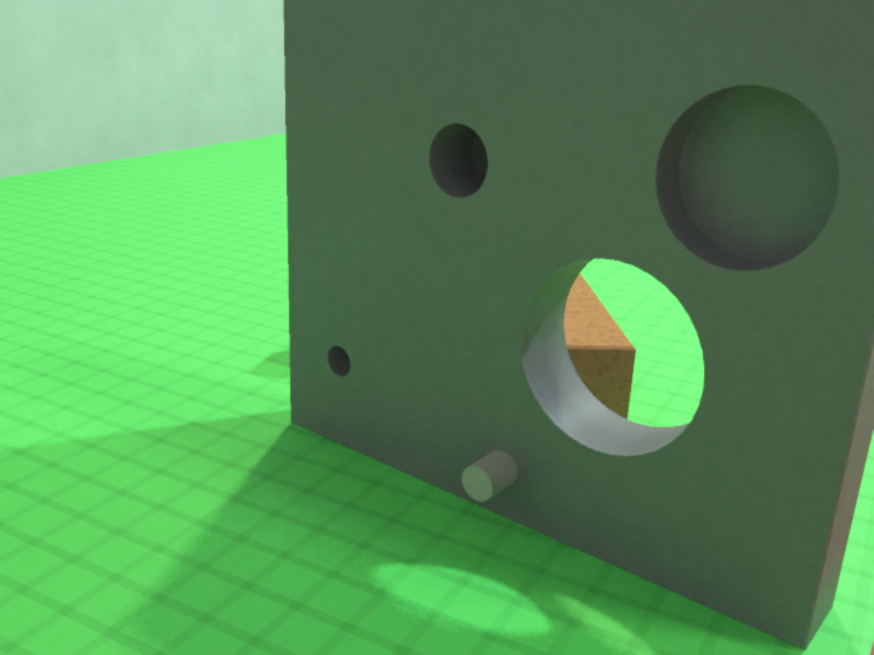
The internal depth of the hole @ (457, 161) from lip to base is 2 centimetres.
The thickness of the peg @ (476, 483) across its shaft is 1 centimetre.
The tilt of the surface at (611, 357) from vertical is 0°.
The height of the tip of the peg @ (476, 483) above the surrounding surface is 1 centimetre.
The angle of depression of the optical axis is 20°.
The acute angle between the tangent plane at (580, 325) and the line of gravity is 90°.
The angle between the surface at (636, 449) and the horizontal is 21°.
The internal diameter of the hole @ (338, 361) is 1 centimetre.
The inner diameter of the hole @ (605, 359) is 5 centimetres.
